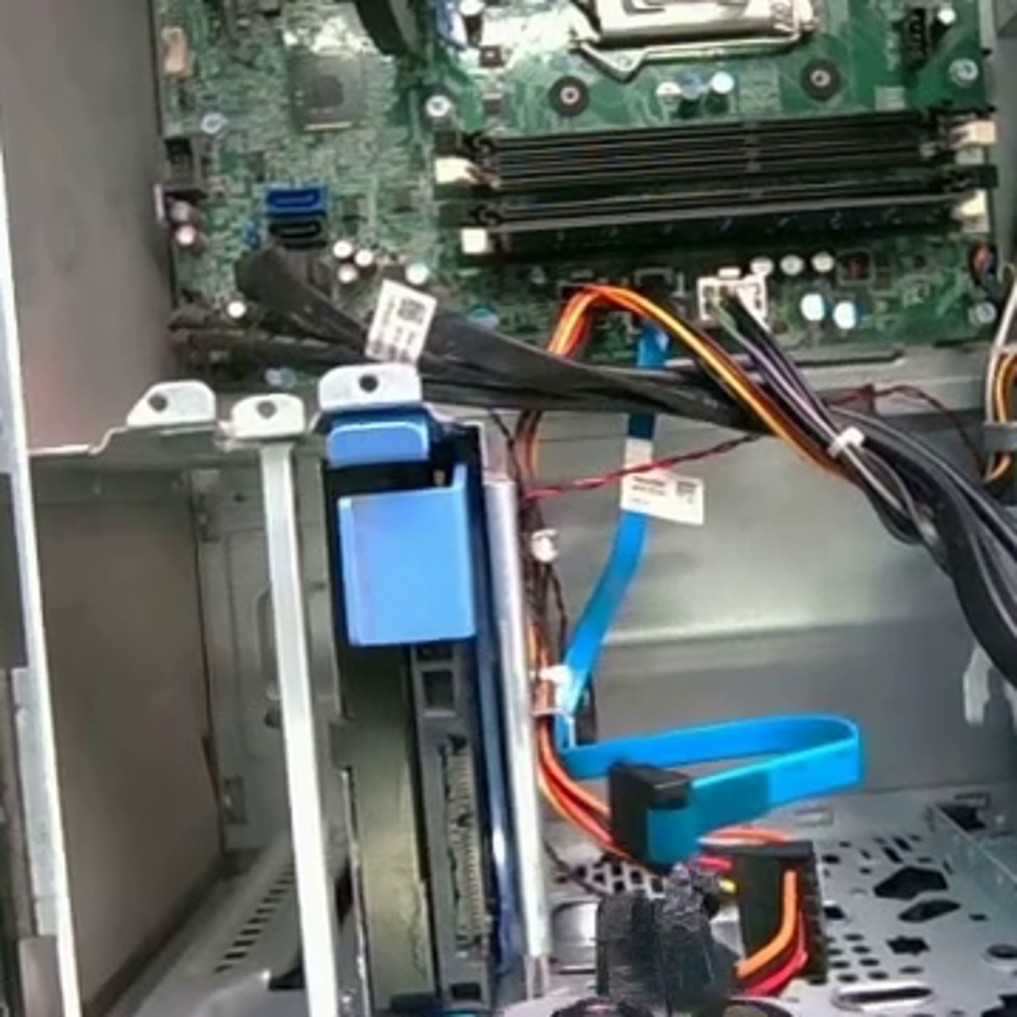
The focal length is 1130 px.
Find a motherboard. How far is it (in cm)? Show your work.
Pixel: (488, 58)
Edges: (160, 83), (984, 83)
Size in pixels = 984 - 160 = 824 px
Real size ≈ 24.3 cm
Distance from the camera = focal length × real size / size in pixels = 1130 × 24.3 / 824 = 33.3 cm
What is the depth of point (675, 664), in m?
0.354
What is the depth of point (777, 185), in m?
0.328
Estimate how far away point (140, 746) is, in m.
0.278
